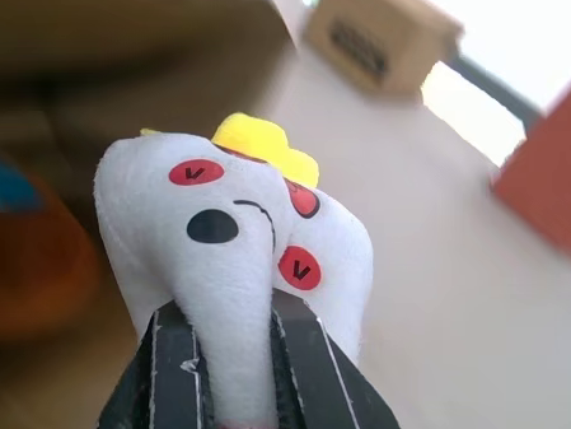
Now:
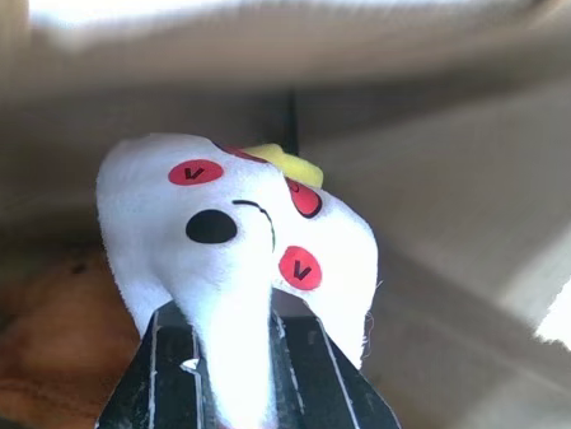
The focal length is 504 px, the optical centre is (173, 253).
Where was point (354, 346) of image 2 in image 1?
on the gripper
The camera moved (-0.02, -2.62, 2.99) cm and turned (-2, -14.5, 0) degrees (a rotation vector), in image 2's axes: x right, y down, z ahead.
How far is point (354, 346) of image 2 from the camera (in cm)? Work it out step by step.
Same point in image 1: it moves with the camera, so can't triangulate
Estimated depth ≈ 11.0 cm
